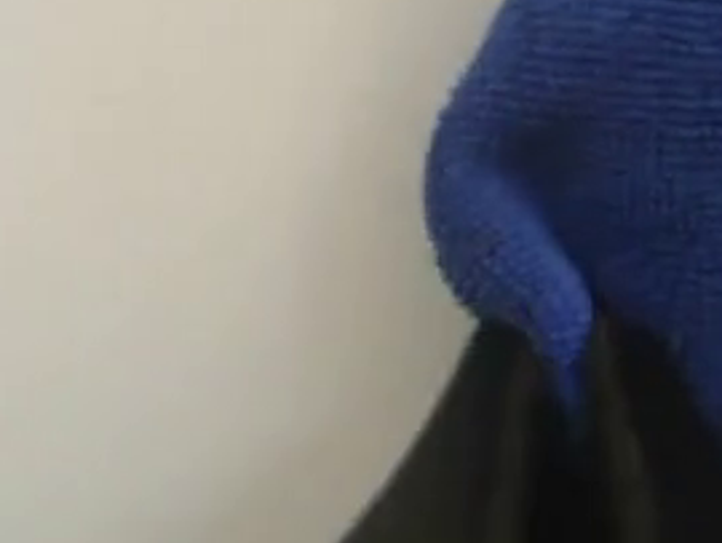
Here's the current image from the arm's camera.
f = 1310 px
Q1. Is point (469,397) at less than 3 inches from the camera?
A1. no

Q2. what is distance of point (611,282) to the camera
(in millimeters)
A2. It's roughly 120 millimeters from the lens.

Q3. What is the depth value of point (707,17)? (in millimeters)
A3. 115 millimeters from the camera.

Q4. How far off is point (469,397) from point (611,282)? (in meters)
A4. Straight line: 0.025 meters.

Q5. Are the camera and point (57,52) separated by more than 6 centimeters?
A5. yes

